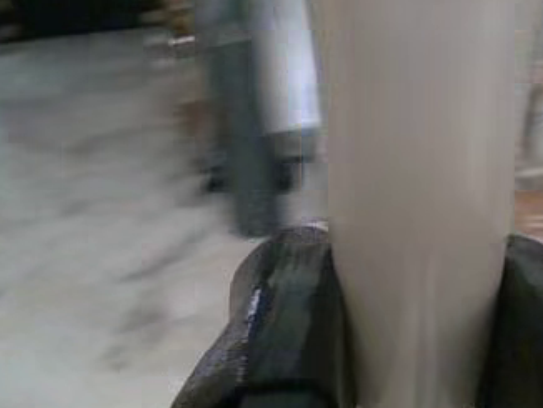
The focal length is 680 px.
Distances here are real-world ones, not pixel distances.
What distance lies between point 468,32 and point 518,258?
32 mm

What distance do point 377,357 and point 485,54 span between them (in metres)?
0.040

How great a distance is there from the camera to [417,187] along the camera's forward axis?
6.7 centimetres

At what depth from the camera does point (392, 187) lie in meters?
0.068

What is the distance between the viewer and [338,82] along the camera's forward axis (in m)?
0.067

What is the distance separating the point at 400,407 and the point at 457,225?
3.0cm

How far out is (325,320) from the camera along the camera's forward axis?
74mm

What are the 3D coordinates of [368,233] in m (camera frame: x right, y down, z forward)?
(0.011, 0.003, 0.073)

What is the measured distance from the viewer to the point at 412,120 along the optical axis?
6.4 centimetres

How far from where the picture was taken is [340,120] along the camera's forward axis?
7.0 cm

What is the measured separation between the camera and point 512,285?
7.7cm

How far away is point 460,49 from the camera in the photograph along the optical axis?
0.060m

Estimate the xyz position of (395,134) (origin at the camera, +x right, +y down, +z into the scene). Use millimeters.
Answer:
(12, -7, 65)

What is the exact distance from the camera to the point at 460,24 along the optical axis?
59mm

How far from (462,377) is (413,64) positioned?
0.142 feet

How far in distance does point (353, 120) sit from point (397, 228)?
0.012m

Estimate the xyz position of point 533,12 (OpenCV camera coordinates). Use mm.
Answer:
(24, -18, 61)
